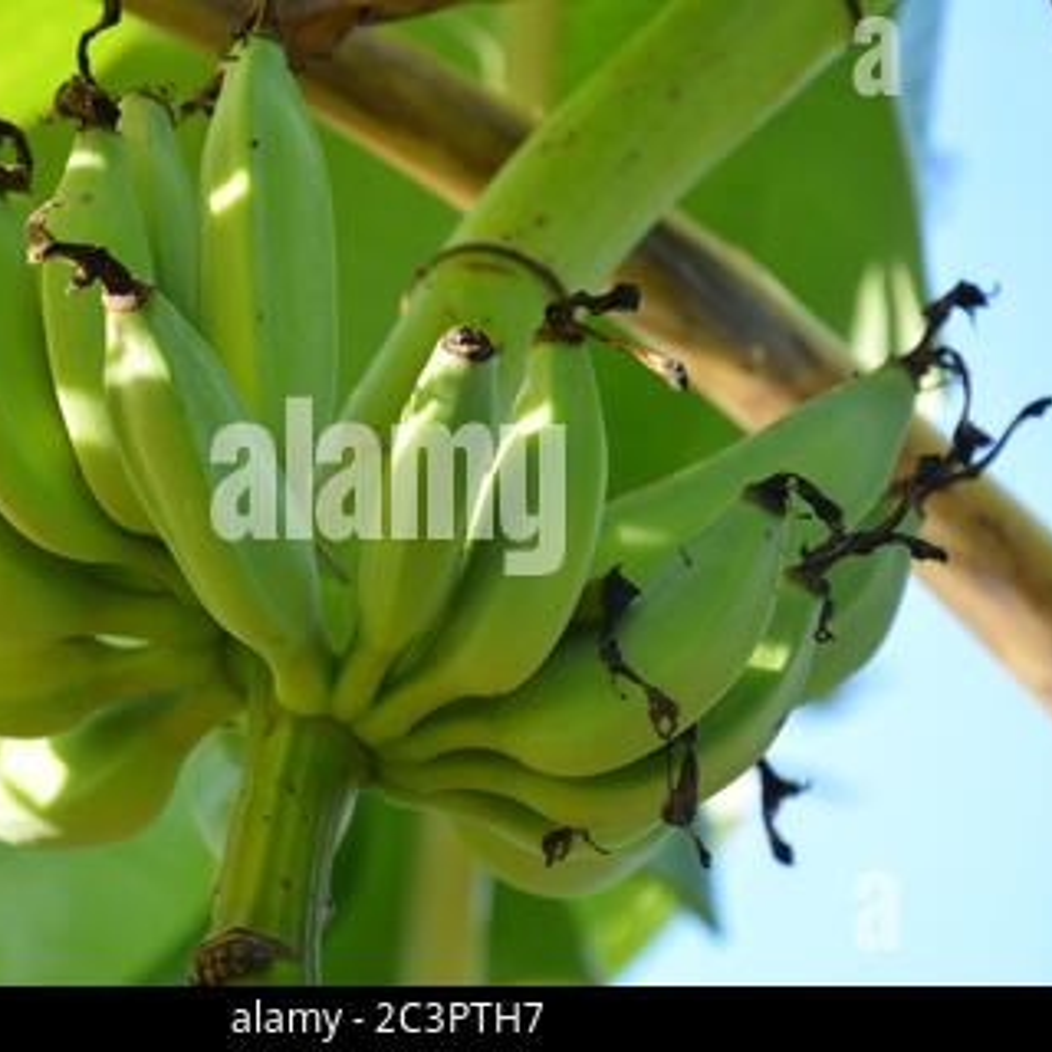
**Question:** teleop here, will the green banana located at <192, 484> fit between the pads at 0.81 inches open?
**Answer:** no

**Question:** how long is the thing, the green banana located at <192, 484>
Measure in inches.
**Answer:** around 5.4 inches

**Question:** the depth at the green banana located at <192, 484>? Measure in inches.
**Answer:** around 40.3 inches

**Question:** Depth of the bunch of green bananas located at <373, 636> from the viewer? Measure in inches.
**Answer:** around 41.9 inches

